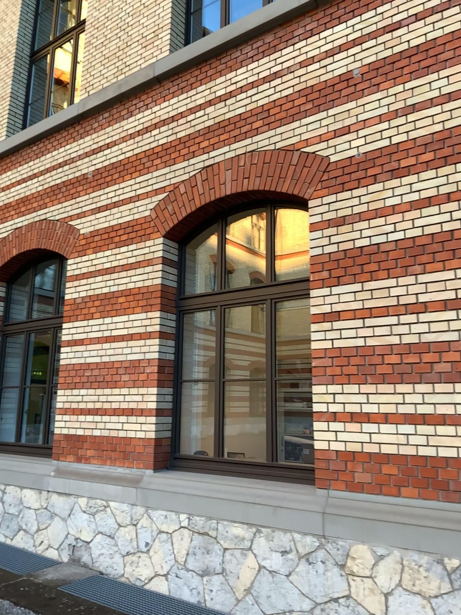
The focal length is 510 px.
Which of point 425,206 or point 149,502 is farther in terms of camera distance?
point 149,502

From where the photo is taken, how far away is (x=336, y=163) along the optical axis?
14.0 feet

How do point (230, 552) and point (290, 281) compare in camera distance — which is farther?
point (290, 281)

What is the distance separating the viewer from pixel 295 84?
4.69 metres

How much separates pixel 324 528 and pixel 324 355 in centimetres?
126

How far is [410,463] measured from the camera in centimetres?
351

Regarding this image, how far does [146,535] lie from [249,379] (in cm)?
167

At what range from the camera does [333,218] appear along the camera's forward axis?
4.20 m

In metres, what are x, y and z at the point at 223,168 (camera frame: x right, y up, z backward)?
(-0.06, 1.29, -4.97)

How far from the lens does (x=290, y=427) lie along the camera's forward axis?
14.5 ft

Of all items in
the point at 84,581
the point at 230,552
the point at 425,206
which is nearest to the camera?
the point at 425,206

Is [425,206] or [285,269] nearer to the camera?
[425,206]

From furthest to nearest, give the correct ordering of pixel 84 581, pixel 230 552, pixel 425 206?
pixel 84 581
pixel 230 552
pixel 425 206

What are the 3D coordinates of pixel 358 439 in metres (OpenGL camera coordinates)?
(0.94, -1.02, -3.76)

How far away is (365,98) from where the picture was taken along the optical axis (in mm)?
4215

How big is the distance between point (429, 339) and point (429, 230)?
79 centimetres

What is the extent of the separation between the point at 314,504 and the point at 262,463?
0.92m

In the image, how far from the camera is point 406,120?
396 cm

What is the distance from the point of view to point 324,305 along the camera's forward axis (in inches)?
161

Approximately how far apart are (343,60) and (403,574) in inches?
158

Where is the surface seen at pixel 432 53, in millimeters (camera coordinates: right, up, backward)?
(1553, 1900, -3910)

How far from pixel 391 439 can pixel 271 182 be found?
242cm

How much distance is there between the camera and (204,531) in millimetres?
4285
